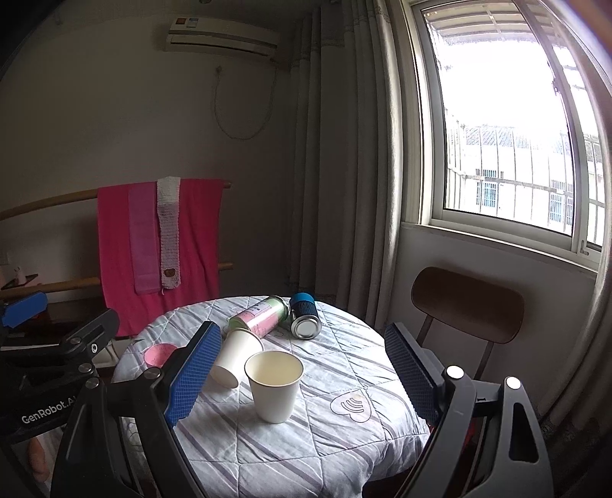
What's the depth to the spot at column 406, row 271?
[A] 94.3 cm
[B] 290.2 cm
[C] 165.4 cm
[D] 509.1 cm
[A]
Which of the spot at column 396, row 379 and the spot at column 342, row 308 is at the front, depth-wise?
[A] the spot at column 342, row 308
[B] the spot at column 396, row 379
[B]
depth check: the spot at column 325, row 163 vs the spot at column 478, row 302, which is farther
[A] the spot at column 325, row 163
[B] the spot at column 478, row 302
[A]
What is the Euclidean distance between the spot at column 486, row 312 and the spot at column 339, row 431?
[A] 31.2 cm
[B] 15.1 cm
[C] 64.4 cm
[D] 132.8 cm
[C]
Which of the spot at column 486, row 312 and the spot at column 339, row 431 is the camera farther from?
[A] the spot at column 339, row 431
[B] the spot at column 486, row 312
[B]
